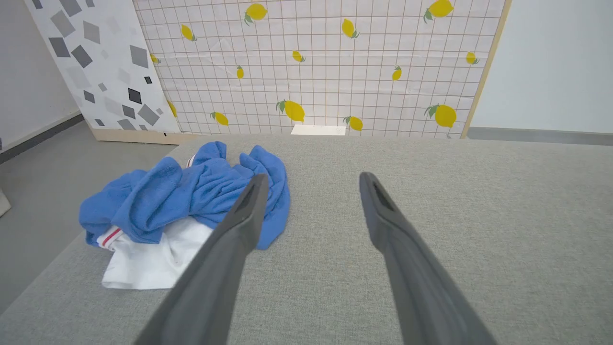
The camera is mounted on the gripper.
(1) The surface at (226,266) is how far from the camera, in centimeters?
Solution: Looks like 6.8 centimeters.
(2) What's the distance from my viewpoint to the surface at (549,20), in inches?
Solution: Roughly 31.7 inches.
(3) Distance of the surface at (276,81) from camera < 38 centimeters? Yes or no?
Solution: no
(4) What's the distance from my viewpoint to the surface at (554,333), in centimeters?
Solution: Maybe 16.9 centimeters.
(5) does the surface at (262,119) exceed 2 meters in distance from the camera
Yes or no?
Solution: no
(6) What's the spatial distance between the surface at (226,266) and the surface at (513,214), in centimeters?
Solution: Estimated: 32.9 centimeters.
